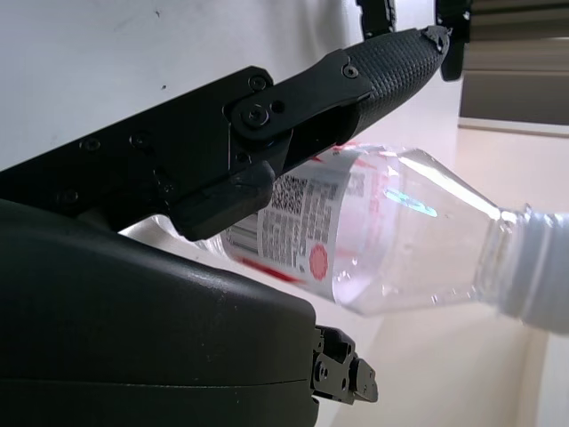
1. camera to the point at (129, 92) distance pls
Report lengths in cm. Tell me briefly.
Roughly 15.5 cm from the viewpoint.
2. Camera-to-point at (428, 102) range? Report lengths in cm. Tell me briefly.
The camera is 53.1 cm from the point at (428, 102).
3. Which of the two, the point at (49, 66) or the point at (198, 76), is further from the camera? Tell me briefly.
That would be the point at (198, 76).
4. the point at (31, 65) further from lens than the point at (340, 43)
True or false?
False
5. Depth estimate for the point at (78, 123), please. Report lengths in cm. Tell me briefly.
It's 14.2 cm away.
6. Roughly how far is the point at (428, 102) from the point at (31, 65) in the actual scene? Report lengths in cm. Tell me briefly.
Roughly 51.9 cm.
